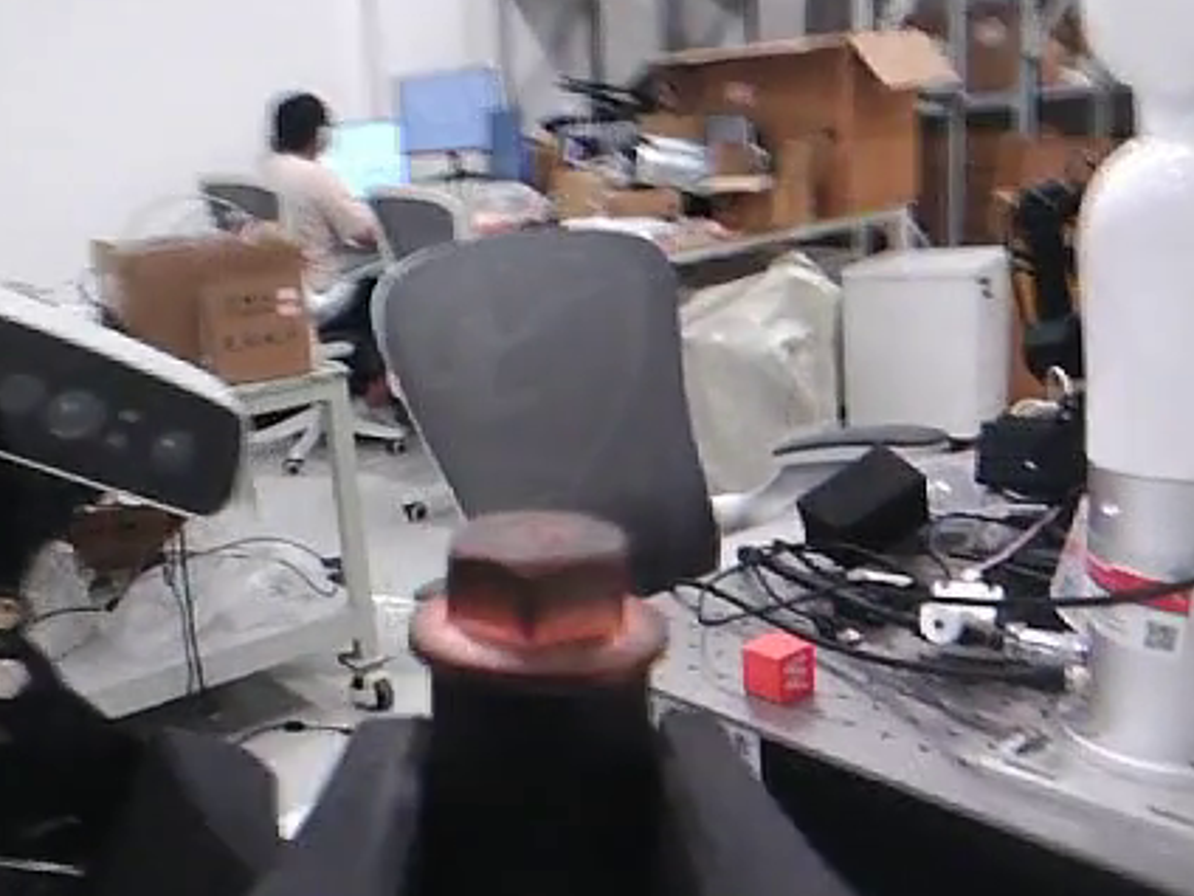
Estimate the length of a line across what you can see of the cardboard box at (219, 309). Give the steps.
Physical size: about 37.4 cm
Edge pixels: (122, 319), (302, 301)
Size in pixels = sqrt((302 - 122)^2 + (319 - 301)^2) = 181 px
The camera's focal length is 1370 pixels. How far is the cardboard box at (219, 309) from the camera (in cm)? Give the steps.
Depth = focal length * physical size / size in pixels = 1370 * 37.4 / 181 = 283.1 cm
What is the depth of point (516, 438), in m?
1.78
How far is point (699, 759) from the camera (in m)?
0.11
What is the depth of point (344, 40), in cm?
513.4
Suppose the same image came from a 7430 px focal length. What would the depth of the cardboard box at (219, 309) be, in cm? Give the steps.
Depth = focal length * physical size / size in pixels = 7430 * 37.4 / 181 = 1535.3 cm
